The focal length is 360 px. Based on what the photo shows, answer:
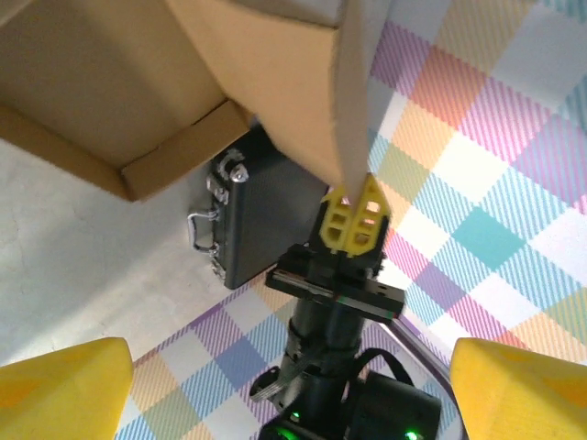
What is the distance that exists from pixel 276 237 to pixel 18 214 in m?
0.361

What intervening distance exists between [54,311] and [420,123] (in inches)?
22.81

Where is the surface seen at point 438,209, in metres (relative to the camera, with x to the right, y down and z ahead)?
(0.259, -0.020, 0.618)

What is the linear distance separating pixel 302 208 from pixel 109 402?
51.8cm

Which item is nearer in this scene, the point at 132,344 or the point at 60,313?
the point at 60,313

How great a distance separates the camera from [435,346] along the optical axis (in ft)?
2.693

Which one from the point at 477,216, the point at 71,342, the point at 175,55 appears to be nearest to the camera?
the point at 175,55

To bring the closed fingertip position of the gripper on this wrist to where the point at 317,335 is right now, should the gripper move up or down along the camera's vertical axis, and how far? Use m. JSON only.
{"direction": "down", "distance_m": 0.049}

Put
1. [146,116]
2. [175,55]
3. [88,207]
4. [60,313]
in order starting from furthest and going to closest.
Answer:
1. [60,313]
2. [88,207]
3. [146,116]
4. [175,55]

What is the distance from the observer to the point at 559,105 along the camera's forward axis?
410mm

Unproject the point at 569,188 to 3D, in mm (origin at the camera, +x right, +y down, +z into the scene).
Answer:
(351, -41, 445)

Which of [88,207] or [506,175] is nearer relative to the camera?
[88,207]

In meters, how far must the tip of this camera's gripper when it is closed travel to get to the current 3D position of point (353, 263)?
0.163

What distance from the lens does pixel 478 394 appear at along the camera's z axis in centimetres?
8.1

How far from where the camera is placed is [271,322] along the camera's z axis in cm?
87.8

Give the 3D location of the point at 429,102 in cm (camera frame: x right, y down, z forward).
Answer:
(20.9, -17.6, 53.0)

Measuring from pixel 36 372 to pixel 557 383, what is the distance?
0.103m

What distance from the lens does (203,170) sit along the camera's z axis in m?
0.465

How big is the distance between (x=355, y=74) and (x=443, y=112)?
415 mm

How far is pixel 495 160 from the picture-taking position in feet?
1.639

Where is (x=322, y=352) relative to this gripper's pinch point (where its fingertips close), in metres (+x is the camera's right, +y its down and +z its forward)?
(0.024, 0.060, 0.169)

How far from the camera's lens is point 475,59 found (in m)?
0.452

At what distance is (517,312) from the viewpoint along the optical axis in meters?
0.596

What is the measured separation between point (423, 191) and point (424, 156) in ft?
0.219

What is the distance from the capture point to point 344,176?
22.2 centimetres

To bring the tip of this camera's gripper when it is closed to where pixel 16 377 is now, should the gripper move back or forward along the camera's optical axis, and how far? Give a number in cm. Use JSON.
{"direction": "back", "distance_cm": 2.2}

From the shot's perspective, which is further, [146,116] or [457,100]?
[457,100]
